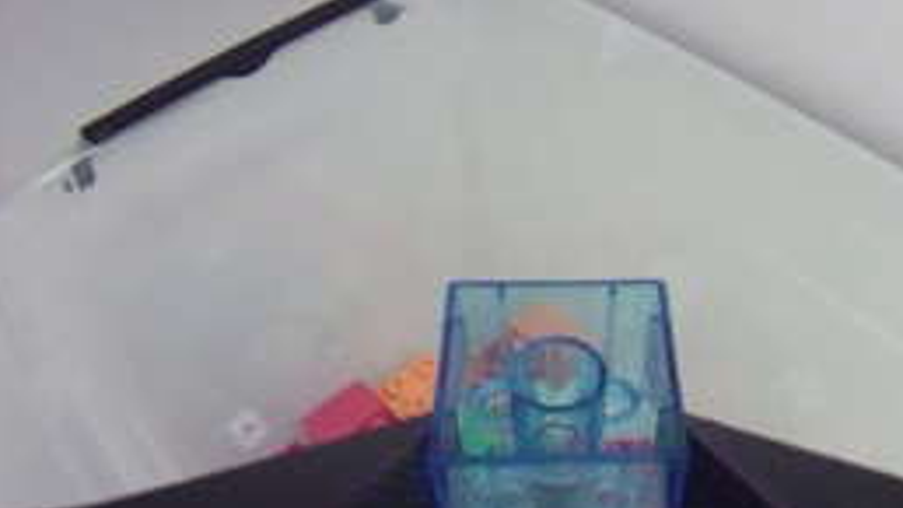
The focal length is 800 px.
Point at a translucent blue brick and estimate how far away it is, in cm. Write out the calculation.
Pixel: (558, 411)
Edge pixels: (434, 419), (683, 414)
Span in the image = √((683 − 434)² + (419 − 414)²) = 249 px
True span ≈ 3.2 cm
Distance from the camera = focal length × true span / span in the image = 800 × 3.2 / 249 = 10.3 cm
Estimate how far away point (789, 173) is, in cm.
20.9
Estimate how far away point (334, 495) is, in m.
0.063
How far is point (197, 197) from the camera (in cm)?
22.0
